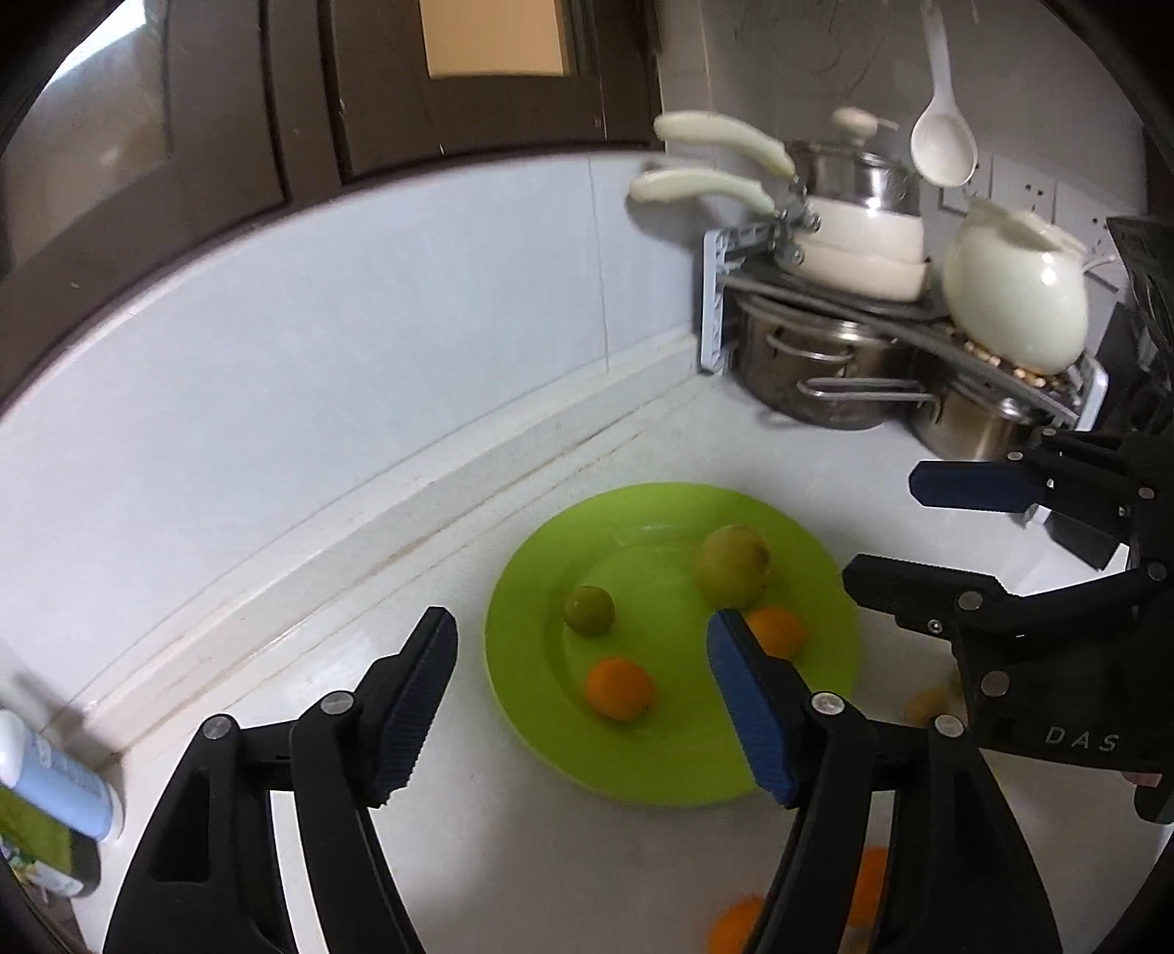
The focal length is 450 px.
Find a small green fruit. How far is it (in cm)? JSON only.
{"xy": [588, 609], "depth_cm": 24.5}
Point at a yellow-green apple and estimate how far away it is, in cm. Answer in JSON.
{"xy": [734, 565], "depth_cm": 23.3}
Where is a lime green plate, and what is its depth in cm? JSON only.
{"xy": [528, 660], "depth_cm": 23.5}
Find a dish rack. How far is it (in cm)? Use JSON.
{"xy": [880, 321], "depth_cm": 29.5}
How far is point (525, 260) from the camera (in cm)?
29.7
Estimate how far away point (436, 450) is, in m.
0.322
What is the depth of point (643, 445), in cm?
39.6
